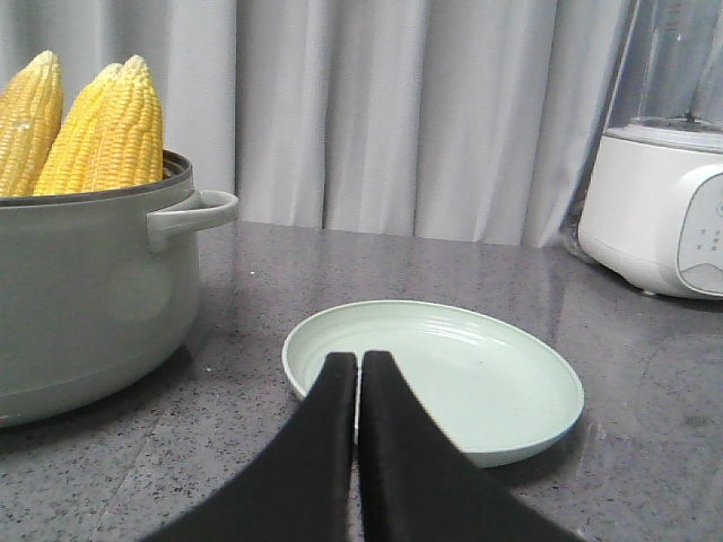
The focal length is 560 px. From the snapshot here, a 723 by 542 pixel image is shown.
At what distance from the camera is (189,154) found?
75.4 cm

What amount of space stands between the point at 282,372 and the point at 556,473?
0.627ft

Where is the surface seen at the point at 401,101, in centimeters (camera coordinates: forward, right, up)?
(72.9, 5.3, 19.9)

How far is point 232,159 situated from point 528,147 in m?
0.40

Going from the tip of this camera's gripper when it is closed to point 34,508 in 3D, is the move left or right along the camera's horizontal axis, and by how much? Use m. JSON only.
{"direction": "left", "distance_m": 0.153}

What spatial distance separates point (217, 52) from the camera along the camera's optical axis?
709 millimetres

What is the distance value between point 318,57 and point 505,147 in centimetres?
27.3

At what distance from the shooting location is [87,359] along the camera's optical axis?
30.3 cm

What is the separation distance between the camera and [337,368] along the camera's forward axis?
0.10m

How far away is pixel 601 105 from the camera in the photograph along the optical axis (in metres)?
0.72

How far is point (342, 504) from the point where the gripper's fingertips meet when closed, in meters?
0.05

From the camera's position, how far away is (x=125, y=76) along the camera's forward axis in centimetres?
40.3

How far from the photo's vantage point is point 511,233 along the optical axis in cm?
79.1

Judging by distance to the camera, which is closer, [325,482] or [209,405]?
[325,482]

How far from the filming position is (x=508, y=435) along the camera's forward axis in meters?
0.34

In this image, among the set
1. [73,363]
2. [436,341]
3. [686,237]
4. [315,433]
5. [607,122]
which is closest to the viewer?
[315,433]

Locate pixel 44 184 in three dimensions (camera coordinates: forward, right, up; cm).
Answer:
(39.2, -22.0, 4.8)

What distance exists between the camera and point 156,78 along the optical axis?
0.74 metres

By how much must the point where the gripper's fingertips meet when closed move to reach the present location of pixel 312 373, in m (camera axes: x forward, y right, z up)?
(0.263, -0.033, -0.052)

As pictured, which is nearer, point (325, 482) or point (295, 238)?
point (325, 482)

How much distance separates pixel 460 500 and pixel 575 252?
742 millimetres

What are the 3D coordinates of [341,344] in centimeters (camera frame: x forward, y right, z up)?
(42.5, -1.5, -7.0)

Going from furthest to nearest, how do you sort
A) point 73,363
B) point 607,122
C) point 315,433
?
1. point 607,122
2. point 73,363
3. point 315,433

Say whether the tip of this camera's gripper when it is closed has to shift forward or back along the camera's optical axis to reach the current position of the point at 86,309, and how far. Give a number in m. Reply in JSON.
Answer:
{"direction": "forward", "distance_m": 0.176}

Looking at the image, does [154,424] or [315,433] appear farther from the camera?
[154,424]

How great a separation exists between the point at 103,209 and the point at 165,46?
0.51 m

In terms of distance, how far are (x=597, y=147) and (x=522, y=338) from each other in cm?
41.5
